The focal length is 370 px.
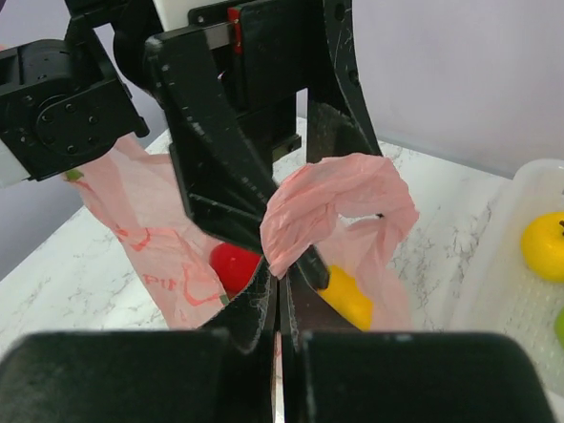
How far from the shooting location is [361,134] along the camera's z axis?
0.19m

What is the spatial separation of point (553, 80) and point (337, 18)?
0.39m

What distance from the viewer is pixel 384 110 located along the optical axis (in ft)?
2.04

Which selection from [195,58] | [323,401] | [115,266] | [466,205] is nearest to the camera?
[323,401]

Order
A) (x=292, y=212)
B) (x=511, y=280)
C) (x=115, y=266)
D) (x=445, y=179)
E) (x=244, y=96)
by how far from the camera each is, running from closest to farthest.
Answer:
1. (x=292, y=212)
2. (x=244, y=96)
3. (x=511, y=280)
4. (x=445, y=179)
5. (x=115, y=266)

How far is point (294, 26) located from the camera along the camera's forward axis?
0.18 metres

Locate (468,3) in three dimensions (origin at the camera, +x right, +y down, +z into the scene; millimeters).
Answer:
(214, -240, 424)

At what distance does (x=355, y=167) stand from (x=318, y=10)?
96mm

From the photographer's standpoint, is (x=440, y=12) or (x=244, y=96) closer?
(x=244, y=96)

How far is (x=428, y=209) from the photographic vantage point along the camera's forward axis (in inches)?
21.29

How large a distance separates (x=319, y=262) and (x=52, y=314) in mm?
586

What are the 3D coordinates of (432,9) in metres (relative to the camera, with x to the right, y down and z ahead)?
(0.185, -0.248, 0.453)

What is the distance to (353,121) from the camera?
19.0 cm

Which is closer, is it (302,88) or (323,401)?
(323,401)

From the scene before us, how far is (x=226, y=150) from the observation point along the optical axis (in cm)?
15.6

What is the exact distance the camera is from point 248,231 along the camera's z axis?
0.18m

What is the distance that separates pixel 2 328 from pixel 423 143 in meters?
0.75

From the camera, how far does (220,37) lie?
0.17 meters

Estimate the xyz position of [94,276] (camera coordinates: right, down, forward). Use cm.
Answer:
(-31.1, 10.7, 61.5)

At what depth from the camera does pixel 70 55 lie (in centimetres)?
21.4

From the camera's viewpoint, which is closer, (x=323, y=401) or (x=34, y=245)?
(x=323, y=401)

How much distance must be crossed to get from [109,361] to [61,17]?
78.9 centimetres

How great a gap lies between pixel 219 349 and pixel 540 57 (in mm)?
524
